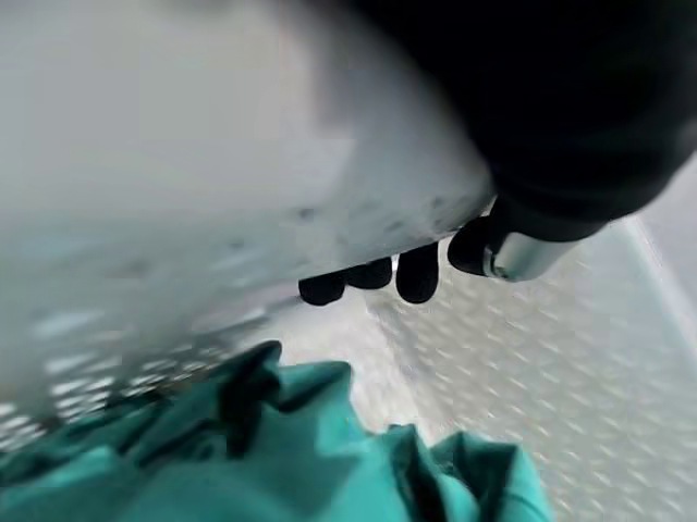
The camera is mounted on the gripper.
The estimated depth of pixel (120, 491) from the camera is 110 mm.
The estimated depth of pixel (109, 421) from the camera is 135 mm.
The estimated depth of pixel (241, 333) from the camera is 151 mm.
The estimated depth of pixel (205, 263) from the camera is 66 mm.
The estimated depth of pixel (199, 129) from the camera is 42 mm.
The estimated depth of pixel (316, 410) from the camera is 139 mm.
